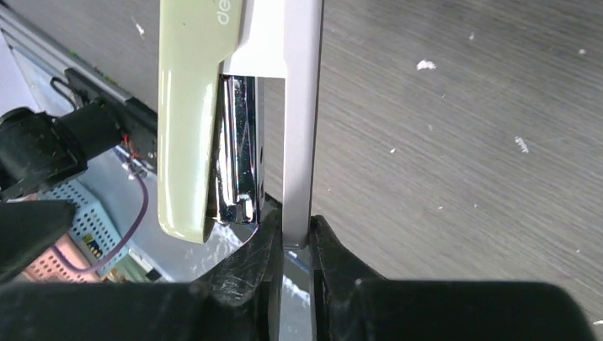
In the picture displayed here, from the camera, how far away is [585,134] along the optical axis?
0.167m

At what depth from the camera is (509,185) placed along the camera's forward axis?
0.204 metres

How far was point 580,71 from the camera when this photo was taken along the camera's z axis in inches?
6.11

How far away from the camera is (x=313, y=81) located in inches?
3.77

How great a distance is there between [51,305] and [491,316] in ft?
0.127

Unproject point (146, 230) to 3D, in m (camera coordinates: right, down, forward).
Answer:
(-0.304, 0.117, 0.712)

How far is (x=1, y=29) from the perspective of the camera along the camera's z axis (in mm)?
596

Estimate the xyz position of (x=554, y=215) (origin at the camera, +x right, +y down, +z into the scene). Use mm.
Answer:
(139, 25, 198)

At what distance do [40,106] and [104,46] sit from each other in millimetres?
404

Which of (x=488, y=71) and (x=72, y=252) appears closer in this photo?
(x=488, y=71)

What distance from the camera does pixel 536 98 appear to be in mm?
171

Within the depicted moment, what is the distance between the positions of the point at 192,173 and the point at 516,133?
16.4 centimetres

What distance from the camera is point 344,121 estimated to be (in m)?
0.254

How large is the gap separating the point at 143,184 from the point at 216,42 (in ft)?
1.708

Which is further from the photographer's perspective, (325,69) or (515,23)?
(325,69)

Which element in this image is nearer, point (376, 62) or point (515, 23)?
point (515, 23)

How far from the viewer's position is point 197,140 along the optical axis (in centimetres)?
10.5
